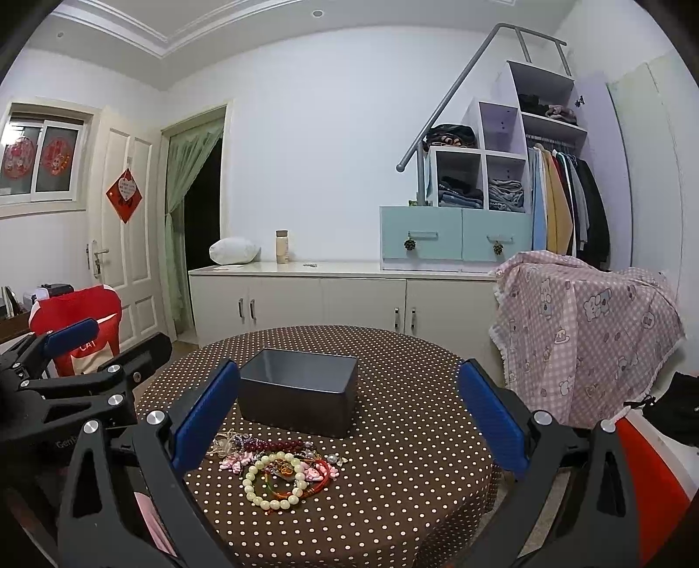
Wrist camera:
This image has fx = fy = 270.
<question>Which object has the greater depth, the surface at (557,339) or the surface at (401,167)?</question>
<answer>the surface at (401,167)</answer>
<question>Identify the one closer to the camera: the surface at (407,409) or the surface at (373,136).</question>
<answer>the surface at (407,409)</answer>
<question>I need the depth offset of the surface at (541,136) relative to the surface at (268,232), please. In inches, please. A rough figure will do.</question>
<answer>approximately -23 inches</answer>
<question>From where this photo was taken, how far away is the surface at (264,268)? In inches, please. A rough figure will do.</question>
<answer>approximately 54 inches</answer>
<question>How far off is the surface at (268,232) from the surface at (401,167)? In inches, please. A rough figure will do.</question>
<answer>approximately 37 inches</answer>
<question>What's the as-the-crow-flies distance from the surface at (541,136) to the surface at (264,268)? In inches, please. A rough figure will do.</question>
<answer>approximately 70 inches</answer>
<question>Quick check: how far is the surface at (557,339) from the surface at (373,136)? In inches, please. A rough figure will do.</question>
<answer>approximately 56 inches</answer>
